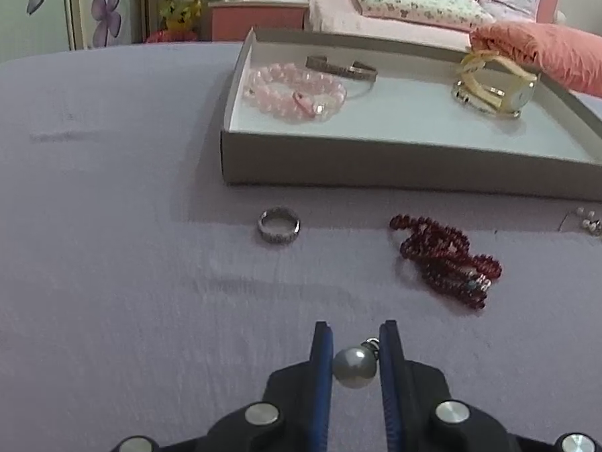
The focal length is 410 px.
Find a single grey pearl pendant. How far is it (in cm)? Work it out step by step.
Position in the image: (354, 363)
Opposite edges: (350, 346), (366, 385)
Apparent span = √((366 - 350)² + (385 - 346)²) = 42 px
Real span ≈ 1.3 cm
Distance = focal length · real span / apparent span = 410 · 1.3 / 42 = 12.7 cm
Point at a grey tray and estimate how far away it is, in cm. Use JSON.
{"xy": [423, 168], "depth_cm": 24.1}
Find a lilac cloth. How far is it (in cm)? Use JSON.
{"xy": [57, 333], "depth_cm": 14.3}
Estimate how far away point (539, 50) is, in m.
1.113
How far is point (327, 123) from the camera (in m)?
0.298
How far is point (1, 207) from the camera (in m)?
0.187
